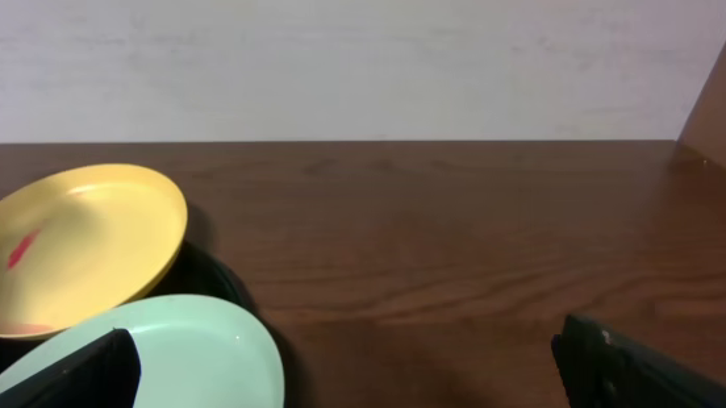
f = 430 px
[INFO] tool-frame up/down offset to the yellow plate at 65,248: 11 centimeters down
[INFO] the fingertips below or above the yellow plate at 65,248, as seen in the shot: below
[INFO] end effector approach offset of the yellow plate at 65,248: 24 centimeters
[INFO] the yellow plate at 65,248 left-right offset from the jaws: 23 centimeters left
